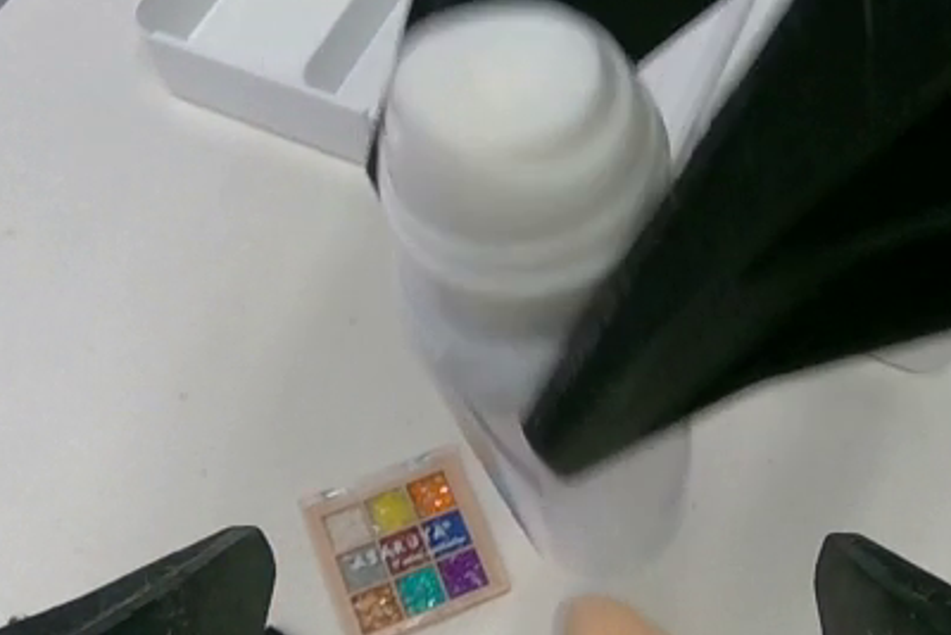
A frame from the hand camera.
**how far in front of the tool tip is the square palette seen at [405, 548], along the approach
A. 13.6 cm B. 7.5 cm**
A.

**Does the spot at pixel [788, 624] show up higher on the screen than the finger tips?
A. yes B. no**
B.

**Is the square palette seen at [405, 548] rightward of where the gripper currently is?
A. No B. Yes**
A.

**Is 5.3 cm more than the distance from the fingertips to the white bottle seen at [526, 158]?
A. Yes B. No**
B.

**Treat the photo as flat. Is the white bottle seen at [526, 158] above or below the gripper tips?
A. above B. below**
A.

